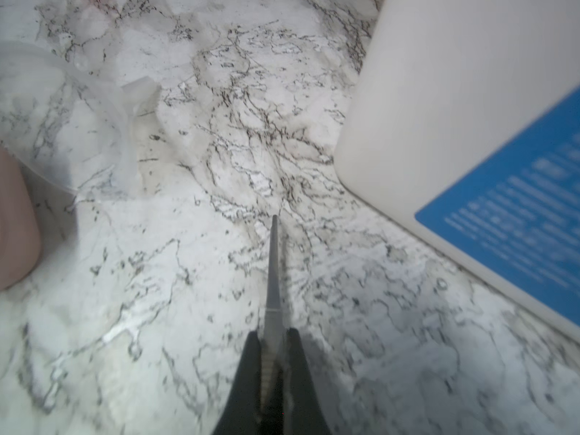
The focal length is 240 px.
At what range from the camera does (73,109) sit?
0.135 metres

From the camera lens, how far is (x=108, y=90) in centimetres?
14.6

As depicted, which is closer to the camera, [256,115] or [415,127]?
[415,127]

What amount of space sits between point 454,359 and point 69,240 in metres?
0.179

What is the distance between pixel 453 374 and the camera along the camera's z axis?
110mm

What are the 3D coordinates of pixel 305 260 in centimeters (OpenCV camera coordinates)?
(0.7, 1.9, 12.0)

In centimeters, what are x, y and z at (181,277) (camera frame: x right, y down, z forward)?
(-5.0, 2.5, 10.6)

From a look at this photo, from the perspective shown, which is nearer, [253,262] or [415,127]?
[415,127]

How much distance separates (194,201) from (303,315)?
7.5 cm

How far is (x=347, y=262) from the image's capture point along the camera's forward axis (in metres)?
0.124

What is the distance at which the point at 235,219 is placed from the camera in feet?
0.403

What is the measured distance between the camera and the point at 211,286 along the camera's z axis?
107 mm

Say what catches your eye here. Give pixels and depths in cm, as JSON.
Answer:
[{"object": "grey metal tweezers", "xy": [274, 271], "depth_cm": 11.1}]

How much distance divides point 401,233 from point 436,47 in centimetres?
8.6

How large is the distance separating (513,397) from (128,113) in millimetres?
232

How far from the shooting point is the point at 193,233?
0.116m

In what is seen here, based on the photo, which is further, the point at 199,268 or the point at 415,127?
the point at 199,268

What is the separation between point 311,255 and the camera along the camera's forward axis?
12.2 centimetres
